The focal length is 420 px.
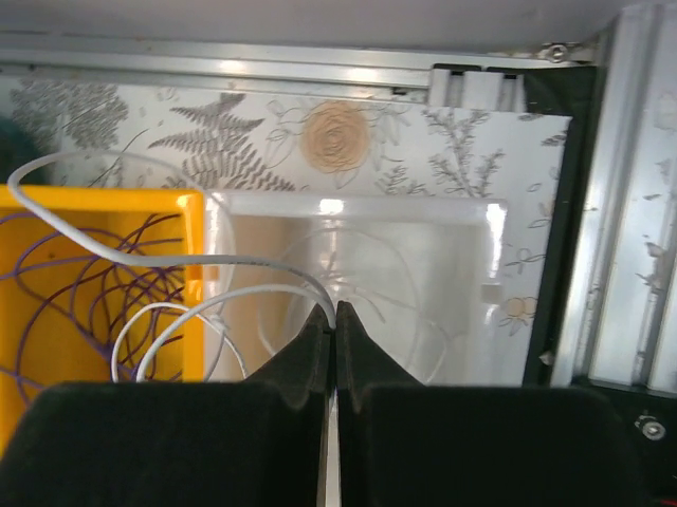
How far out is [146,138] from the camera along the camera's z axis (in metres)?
0.263

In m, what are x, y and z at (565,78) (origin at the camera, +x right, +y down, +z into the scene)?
(0.124, -0.099, 0.226)

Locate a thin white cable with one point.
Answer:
(159, 259)

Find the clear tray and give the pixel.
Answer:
[423, 211]

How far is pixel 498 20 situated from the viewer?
22.1 cm

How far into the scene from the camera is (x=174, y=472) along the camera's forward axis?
0.030 meters

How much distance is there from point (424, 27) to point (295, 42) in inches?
3.24

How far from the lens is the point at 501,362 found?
0.767 ft

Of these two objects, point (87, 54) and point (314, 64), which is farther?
point (87, 54)

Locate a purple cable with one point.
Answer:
(74, 286)

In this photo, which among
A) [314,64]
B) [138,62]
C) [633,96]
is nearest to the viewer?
[633,96]

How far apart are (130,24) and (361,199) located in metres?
0.222

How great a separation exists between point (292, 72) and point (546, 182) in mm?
165

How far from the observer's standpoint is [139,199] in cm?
18.0

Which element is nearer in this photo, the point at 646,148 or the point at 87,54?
the point at 646,148

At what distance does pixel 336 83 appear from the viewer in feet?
0.848

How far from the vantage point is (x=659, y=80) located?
205 millimetres

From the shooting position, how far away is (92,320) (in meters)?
0.243

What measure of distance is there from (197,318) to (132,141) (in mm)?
152

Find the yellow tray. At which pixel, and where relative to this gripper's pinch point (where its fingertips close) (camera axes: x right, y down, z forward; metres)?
(106, 198), offset (-0.102, -0.046, 0.034)

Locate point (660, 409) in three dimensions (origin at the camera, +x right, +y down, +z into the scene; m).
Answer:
(0.169, 0.080, 0.216)
